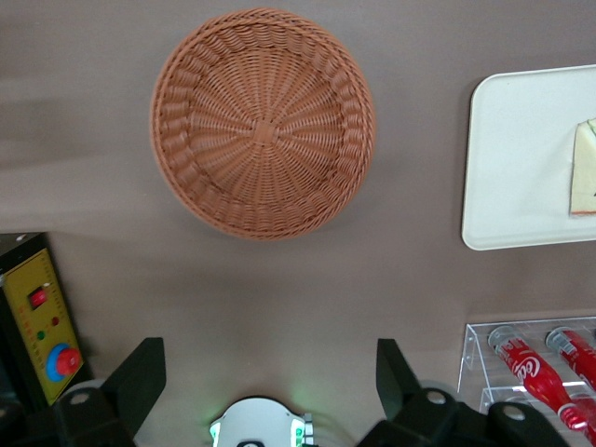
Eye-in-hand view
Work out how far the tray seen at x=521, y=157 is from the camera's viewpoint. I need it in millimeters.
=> about 539 mm
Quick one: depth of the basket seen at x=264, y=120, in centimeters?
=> about 50.2 cm
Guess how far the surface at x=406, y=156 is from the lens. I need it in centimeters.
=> about 53.7 cm
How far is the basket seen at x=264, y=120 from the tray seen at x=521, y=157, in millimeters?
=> about 388 mm
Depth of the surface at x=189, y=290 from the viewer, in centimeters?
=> about 61.5 cm
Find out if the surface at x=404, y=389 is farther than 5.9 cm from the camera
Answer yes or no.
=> yes
